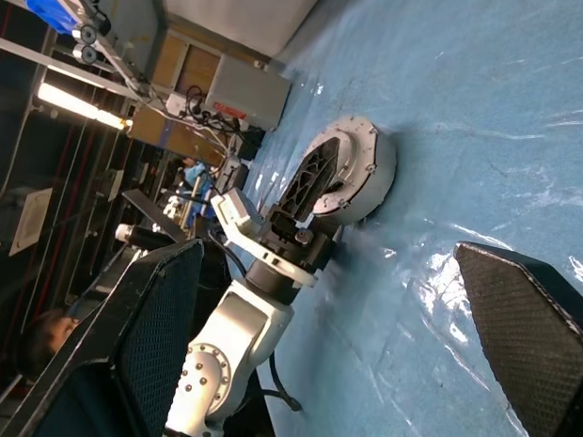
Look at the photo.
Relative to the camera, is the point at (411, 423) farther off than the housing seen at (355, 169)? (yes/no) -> No
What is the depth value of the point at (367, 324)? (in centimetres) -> About 26.3cm.
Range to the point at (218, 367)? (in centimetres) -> Around 28.8cm.
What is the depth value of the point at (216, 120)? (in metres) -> I'd say 1.174m.
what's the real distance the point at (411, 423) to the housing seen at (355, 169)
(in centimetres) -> Around 18.2cm.
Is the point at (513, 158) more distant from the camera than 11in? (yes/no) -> No
